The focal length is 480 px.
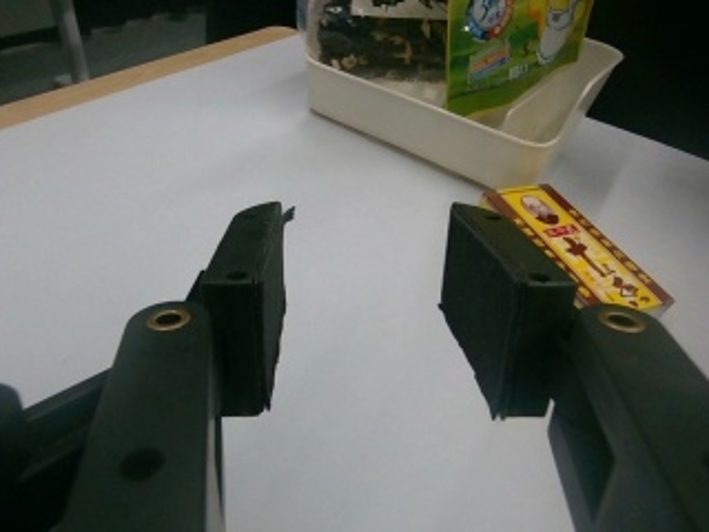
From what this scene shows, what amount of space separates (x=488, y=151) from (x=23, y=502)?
0.350 m

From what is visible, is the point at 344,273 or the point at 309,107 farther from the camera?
the point at 309,107

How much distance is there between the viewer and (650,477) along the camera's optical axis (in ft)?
0.175

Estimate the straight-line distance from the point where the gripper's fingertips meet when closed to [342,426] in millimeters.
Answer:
137

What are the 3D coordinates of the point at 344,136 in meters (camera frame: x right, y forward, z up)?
(-0.009, 0.421, 0.113)

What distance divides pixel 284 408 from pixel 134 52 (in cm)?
233.7

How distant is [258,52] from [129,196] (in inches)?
11.62

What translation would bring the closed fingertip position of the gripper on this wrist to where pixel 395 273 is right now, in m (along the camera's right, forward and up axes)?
(0.025, 0.193, -0.009)

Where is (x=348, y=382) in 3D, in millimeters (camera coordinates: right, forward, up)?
(-3, 238, -58)

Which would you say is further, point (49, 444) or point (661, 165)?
point (661, 165)

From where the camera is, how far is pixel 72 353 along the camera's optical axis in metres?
0.225

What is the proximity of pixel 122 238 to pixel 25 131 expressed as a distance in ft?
0.507

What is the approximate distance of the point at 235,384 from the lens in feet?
0.276

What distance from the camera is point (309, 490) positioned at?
19.7cm

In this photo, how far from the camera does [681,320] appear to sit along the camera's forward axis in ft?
1.023

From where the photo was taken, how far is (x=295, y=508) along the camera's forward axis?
191 mm

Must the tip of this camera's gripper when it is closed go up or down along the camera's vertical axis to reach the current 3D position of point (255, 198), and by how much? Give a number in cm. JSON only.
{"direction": "up", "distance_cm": 4.3}

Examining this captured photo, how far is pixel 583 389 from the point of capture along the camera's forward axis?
74 millimetres

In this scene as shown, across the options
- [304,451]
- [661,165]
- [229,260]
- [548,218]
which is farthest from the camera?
[661,165]

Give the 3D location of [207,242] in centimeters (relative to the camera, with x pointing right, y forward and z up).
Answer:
(-9.2, 29.6, 1.4)

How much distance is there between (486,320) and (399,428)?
14.7 cm

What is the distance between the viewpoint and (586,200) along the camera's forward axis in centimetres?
40.1

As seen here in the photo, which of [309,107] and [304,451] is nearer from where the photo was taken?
[304,451]

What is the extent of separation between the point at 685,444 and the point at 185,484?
5.5 centimetres

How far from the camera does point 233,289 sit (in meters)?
0.079

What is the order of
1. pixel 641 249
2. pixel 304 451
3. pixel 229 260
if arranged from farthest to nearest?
pixel 641 249 → pixel 304 451 → pixel 229 260

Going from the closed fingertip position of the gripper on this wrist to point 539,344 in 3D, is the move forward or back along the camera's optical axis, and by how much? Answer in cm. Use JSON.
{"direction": "back", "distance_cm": 2.5}
